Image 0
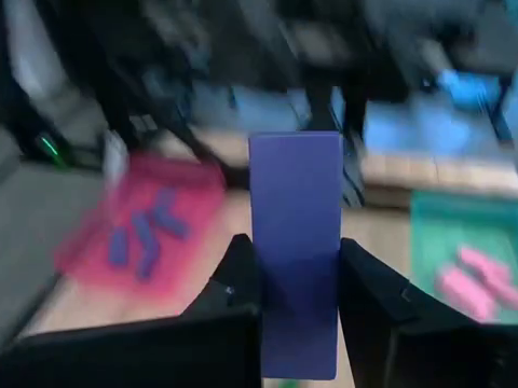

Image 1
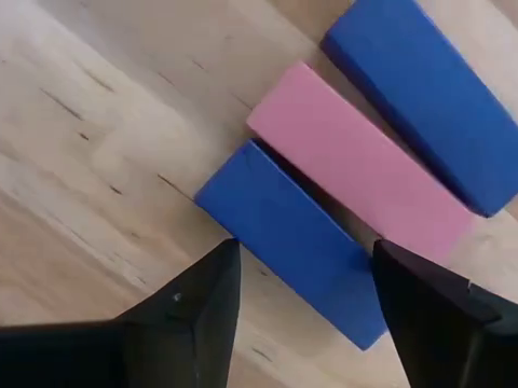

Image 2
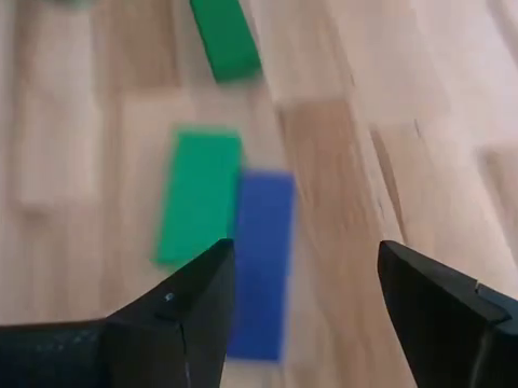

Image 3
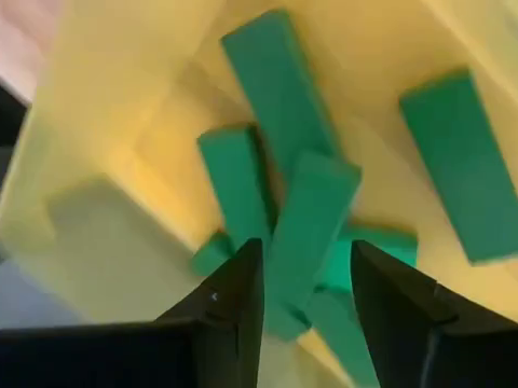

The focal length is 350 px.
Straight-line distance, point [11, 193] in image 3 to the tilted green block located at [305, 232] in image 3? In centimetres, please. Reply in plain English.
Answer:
I get 12 cm.
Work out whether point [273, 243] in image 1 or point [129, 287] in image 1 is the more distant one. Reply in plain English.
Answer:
It would be point [129, 287] in image 1.
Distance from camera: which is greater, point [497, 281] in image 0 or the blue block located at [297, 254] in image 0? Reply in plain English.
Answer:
Point [497, 281] in image 0, by depth.
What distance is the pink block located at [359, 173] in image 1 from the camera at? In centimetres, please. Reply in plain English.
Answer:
Approximately 10 cm.
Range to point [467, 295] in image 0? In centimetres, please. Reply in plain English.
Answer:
48 cm.
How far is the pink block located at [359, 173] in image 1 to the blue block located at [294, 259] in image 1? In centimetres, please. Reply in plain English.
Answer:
The distance is about 3 cm.
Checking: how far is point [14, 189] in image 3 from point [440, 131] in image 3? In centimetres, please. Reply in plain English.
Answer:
Roughly 17 cm.
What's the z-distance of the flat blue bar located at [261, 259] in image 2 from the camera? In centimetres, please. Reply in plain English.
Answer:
Close to 14 cm.
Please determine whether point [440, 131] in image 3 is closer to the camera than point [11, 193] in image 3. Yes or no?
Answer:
Yes
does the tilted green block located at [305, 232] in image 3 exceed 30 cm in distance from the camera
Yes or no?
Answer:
No
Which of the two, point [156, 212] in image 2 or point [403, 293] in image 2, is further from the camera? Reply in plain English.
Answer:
Point [156, 212] in image 2, I'd say.
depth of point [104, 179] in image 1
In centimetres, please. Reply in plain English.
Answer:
Around 12 cm.
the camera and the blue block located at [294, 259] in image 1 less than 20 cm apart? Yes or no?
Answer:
Yes
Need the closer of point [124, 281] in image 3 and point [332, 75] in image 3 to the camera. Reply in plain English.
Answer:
Looks like point [332, 75] in image 3.
